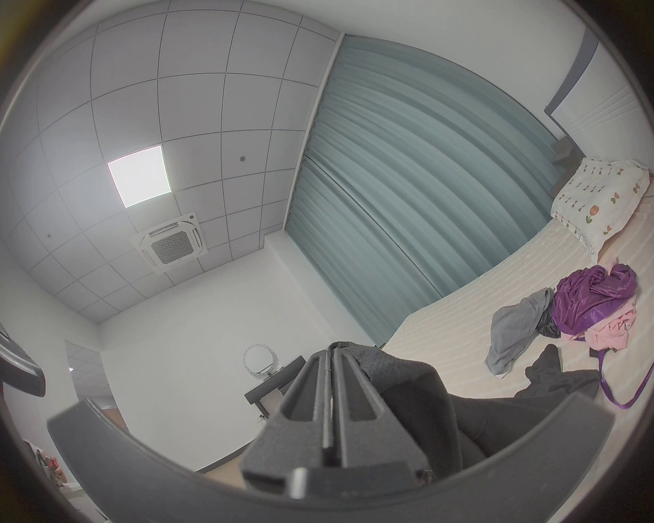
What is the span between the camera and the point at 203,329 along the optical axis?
2.421 meters

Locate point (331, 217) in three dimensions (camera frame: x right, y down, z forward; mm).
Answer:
(75, -624, 2417)

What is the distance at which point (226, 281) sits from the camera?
9.790ft

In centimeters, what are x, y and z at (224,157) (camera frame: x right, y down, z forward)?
(-115.5, -118.2, 164.7)

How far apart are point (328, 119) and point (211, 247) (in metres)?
2.562

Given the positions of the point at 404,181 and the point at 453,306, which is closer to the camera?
the point at 453,306

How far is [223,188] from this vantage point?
6.427 ft

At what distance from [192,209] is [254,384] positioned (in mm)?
2643

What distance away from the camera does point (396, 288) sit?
2056mm

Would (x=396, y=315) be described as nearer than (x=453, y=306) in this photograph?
No

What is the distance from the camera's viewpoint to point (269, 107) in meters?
1.479

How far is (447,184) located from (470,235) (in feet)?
1.560

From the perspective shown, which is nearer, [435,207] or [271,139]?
[435,207]

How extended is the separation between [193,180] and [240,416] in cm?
322.3

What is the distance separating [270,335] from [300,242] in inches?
68.83

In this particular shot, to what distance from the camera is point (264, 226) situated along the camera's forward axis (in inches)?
123.58

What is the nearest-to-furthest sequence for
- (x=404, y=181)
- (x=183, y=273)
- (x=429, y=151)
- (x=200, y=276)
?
1. (x=429, y=151)
2. (x=404, y=181)
3. (x=183, y=273)
4. (x=200, y=276)

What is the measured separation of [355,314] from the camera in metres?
2.911

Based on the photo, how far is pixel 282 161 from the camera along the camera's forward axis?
2241 millimetres

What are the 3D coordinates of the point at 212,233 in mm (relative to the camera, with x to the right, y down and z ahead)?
(-1742, -435, 2396)

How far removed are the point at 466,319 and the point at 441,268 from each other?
0.895m

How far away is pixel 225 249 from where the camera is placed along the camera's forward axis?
2862mm

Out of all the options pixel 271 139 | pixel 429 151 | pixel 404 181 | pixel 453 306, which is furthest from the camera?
pixel 271 139
